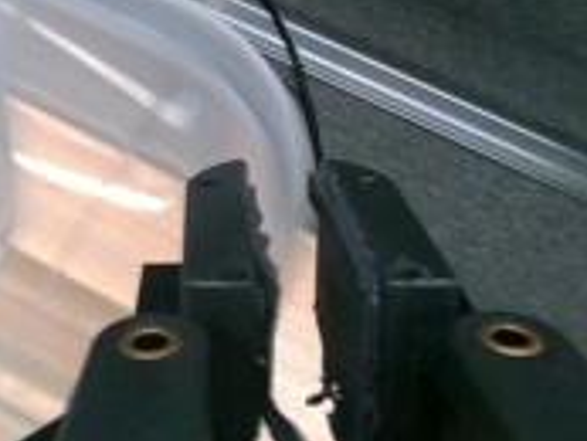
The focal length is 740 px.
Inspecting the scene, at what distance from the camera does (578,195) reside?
44.66 inches

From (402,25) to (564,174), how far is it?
0.346 m

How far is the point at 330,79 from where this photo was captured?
113.8 cm

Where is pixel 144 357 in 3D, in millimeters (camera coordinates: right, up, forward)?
(-14, -13, 68)

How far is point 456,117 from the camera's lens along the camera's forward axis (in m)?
1.147

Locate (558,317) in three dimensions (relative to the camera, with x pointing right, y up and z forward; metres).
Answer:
(0.354, -0.129, 1.045)

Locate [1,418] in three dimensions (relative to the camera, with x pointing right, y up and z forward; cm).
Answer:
(-8.8, -5.9, 21.8)

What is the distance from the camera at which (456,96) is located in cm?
117.5

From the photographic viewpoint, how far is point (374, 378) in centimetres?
8.0

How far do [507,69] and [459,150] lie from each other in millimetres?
191

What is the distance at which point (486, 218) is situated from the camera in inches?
42.92

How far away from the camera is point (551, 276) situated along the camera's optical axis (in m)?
1.070

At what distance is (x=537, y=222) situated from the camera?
1.103m

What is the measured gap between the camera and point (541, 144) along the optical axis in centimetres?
115.3
